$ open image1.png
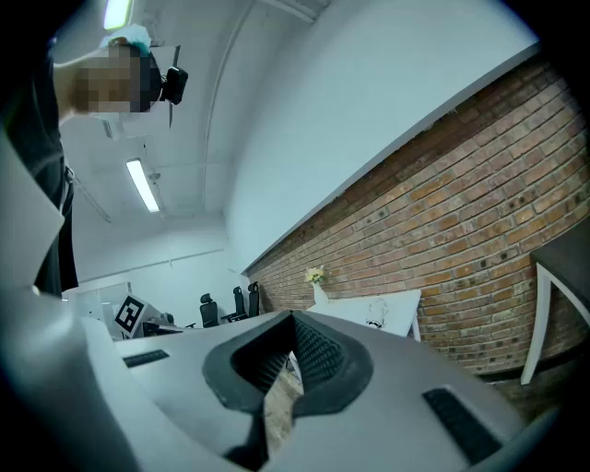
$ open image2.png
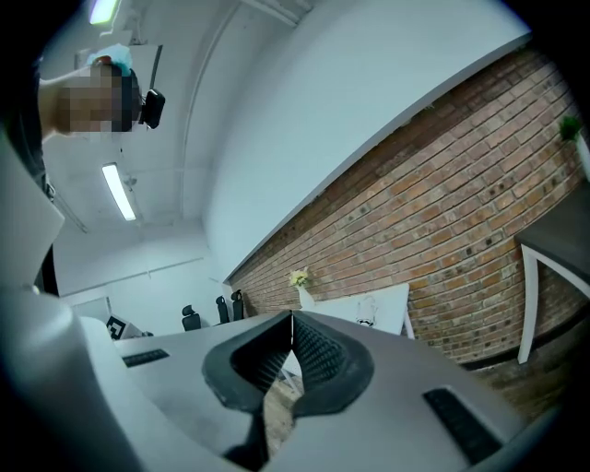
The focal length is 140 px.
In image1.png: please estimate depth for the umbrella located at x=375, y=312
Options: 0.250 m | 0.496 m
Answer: 0.496 m
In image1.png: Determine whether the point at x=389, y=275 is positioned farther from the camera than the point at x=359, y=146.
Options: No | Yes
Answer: Yes
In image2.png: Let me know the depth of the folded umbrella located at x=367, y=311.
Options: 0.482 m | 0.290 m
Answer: 0.482 m
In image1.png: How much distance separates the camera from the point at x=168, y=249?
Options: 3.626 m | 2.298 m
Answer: 2.298 m
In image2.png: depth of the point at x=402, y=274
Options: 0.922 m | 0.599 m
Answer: 0.599 m
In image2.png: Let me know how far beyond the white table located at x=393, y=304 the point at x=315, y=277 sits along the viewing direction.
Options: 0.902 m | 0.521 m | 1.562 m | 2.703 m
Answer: 0.521 m
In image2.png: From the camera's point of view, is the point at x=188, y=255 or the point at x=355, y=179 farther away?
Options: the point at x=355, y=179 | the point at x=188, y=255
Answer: the point at x=188, y=255
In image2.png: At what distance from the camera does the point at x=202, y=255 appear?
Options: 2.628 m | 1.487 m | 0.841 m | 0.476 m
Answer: 2.628 m
